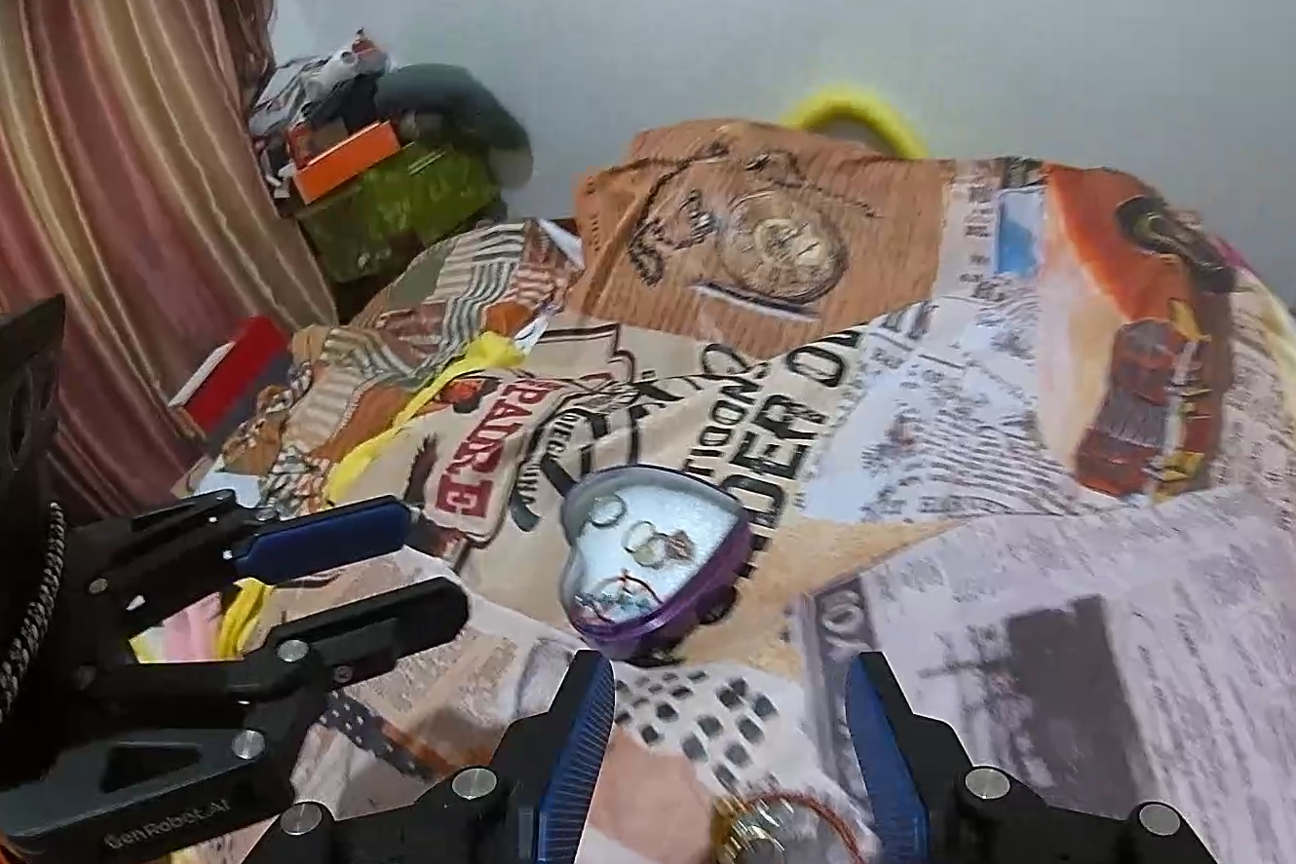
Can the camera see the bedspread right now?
Yep
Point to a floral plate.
Not in view
